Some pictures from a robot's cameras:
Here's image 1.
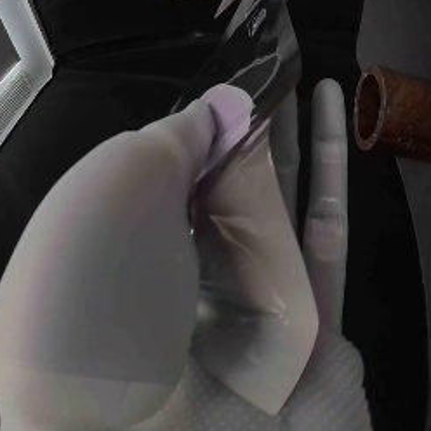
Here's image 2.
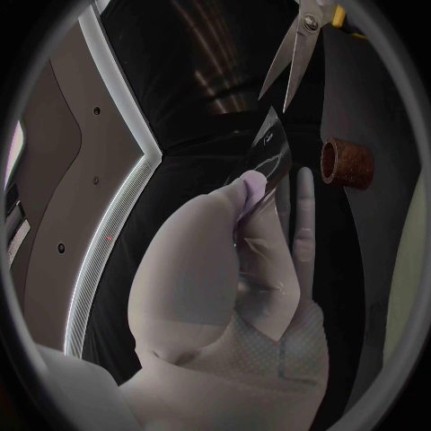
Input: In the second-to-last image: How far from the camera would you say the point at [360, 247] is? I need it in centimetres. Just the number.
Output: 57.2
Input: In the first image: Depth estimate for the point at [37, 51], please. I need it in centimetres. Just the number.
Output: 86.1
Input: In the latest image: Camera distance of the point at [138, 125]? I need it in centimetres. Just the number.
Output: 91.2
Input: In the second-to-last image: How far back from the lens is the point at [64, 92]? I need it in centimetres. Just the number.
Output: 95.6
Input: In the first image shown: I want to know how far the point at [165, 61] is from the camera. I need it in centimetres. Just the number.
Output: 92.7
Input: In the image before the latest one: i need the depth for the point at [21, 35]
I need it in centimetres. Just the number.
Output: 74.8
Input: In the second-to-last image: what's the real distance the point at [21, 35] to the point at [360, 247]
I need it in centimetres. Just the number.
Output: 153.7
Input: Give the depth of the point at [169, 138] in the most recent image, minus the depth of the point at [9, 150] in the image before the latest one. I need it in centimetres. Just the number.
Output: 26.2
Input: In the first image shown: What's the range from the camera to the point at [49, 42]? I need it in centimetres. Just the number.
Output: 89.2
